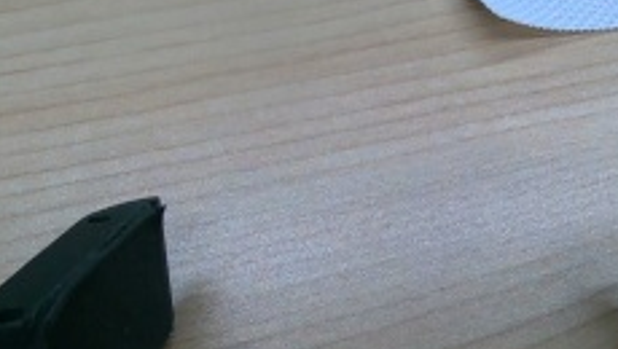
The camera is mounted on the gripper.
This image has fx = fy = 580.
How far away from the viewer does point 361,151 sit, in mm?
117 mm

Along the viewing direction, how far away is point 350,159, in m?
0.116 m

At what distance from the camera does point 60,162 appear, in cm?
11.9 cm

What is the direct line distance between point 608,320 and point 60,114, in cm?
11.4 cm

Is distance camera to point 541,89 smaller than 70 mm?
no

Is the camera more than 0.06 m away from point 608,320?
yes

